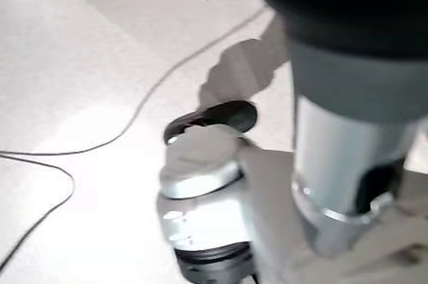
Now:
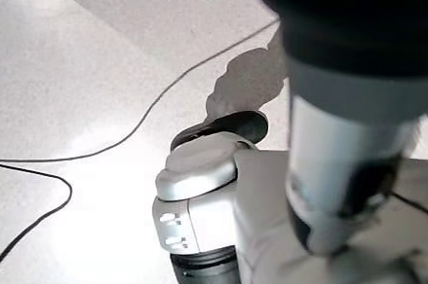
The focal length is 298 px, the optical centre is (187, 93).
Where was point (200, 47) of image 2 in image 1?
[192, 35]
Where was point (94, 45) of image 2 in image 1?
[84, 31]
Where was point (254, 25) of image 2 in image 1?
[246, 15]
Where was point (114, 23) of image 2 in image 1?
[105, 9]
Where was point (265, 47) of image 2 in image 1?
[258, 38]
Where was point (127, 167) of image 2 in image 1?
[119, 155]
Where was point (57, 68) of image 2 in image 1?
[45, 55]
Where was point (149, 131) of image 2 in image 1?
[141, 120]
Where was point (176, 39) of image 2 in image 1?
[169, 27]
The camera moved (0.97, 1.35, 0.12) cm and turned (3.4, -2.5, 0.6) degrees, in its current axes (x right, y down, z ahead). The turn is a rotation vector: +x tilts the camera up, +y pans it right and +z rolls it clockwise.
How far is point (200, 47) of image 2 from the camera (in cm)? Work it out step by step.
Same point in image 1: (192, 35)
Lens distortion: small
Corrected for the turn = (192, 35) rotated by (-3.4, 2.5, -0.6) degrees = (204, 53)
Parallax in y = 53 − 47 = 6 px, too small to triangulate
Depth by eye ≈ 59.6 cm
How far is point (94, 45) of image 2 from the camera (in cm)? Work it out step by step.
Same point in image 1: (84, 31)
Lens distortion: small
Corrected for the turn = (84, 31) rotated by (-3.4, 2.5, -0.6) degrees = (99, 51)
Parallax in y = 51 − 45 = 6 px, too small to triangulate
Depth by eye ≈ 60.2 cm
